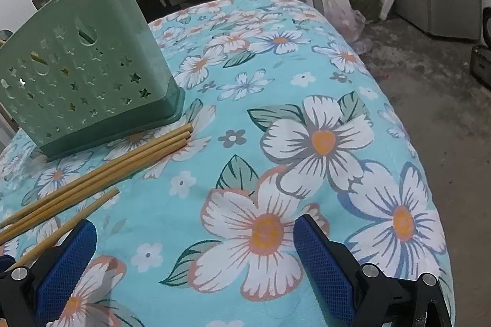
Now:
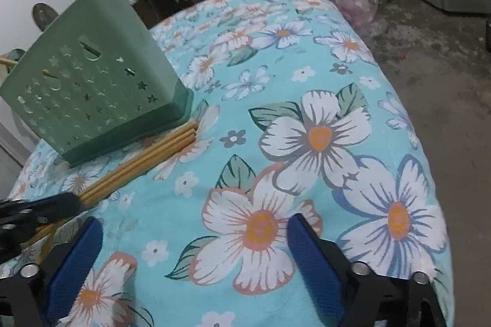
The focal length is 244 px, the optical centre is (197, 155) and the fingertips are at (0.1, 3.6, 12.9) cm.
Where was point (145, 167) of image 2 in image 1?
[137, 165]
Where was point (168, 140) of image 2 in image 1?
[162, 138]
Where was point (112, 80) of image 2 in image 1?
[103, 69]
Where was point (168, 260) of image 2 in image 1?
[162, 265]
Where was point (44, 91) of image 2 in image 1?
[30, 76]
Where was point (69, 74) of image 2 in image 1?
[58, 59]
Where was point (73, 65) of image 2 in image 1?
[65, 49]
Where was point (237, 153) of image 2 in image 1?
[238, 154]
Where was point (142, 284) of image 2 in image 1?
[132, 290]
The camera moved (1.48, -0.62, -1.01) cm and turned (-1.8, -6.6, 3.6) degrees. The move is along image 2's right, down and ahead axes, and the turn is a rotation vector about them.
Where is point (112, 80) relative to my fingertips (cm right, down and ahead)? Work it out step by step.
Match in image 1: (103, 69)
Lens distortion: too large to triangulate
Estimated depth ≈ 19.1 cm
Right of the camera ≈ -7.2 cm
Down from the camera ≈ -6.4 cm
From the fingertips = (right, down, depth) - fingertips = (-7.2, -6.4, 19.1) - (0.1, 3.6, 12.9) = (-7.3, -10.0, 6.2) cm
Would closing now pinch that exact spot? no
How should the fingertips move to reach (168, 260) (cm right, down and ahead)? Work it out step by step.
Match in image 1: (162, 265)
Lens distortion: small
Without the rotation = (162, 265) rotated by (1.8, 6.6, -3.6) degrees = (197, 256)
Disparity in x = 197 - 168 = 29 px
Pixels from centre = 197 - 197 = 0 px
Depth = (focal length × move right - pixels from centre × move ahead) / disparity = (244 × 1.48 - 0 × (-1.01)) / 29 = (361.12 - 0) / 29 = 361.12 / 29 = 12.5 cm
Right of the camera ≈ -1.6 cm
Down from the camera ≈ 5.7 cm
From the fingertips = (right, down, depth) - fingertips = (-1.6, 5.7, 12.5) - (0.1, 3.6, 12.9) = (-1.7, 2.1, -0.4) cm
Would closing now pinch that exact spot? no
